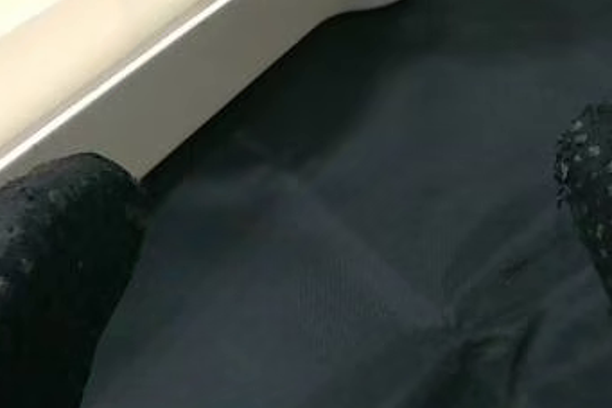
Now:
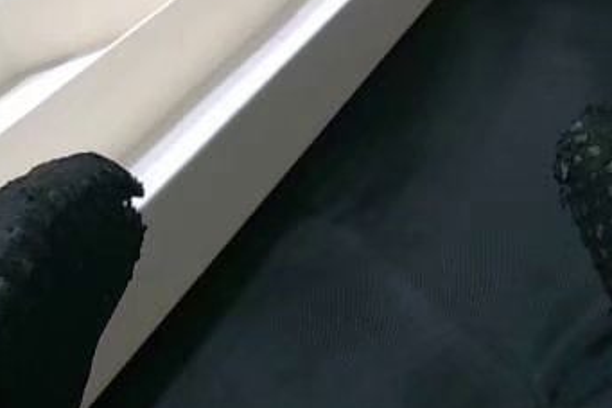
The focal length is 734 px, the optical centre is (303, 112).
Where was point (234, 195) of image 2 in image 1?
hidden
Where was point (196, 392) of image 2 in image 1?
out of view
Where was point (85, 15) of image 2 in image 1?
out of view
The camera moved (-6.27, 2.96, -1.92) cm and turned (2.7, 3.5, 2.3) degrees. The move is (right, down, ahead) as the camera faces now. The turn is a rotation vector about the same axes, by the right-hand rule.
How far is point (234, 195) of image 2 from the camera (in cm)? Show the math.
Same point in image 1: hidden, so can't triangulate
Depth ≈ 18.2 cm
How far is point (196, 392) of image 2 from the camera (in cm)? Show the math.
Same point in image 1: out of view, so can't triangulate
Depth ≈ 16.4 cm
